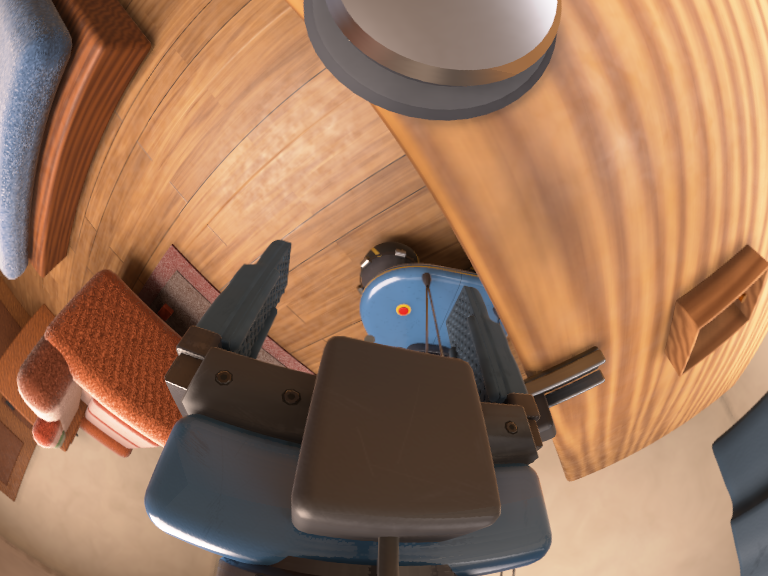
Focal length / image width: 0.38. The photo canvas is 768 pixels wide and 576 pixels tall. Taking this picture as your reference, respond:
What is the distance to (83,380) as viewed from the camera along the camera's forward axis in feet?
2.149

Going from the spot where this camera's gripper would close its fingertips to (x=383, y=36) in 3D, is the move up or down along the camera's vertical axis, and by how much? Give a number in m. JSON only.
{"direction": "up", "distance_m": 0.100}

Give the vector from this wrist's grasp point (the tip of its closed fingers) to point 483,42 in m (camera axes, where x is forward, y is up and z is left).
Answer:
(-0.074, 0.100, -0.047)

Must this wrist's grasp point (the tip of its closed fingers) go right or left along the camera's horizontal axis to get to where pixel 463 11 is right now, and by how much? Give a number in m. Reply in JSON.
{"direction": "right", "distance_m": 0.038}

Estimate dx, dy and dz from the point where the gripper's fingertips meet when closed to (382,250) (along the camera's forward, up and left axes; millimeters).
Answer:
(799, 123, 0)

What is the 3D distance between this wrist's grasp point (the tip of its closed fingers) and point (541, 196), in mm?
140

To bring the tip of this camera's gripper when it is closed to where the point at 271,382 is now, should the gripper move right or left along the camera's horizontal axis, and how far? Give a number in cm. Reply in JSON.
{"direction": "left", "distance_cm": 2.2}

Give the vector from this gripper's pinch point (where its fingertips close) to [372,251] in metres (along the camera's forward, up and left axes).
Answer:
(0.823, 0.122, 0.034)

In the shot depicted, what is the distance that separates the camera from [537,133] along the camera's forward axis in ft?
0.513

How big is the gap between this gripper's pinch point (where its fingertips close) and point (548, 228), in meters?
0.147

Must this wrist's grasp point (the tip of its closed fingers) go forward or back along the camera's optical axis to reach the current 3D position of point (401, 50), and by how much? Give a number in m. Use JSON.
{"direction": "back", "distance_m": 0.068}

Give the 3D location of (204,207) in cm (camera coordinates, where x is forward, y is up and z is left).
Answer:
(99.4, 32.8, 73.1)

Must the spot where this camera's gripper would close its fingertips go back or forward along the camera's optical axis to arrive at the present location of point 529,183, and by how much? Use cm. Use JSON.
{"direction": "forward", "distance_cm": 2.1}

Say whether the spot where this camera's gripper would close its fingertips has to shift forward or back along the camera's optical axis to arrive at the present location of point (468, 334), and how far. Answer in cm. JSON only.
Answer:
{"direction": "back", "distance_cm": 2.3}

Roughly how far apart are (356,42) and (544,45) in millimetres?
84

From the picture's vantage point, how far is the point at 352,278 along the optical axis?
3.918 ft

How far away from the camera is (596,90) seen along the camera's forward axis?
0.425 feet

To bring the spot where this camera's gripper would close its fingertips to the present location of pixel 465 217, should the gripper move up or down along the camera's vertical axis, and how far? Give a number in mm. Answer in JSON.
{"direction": "up", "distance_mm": 49}

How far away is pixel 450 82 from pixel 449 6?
0.036 metres

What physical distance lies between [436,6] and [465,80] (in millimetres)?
36
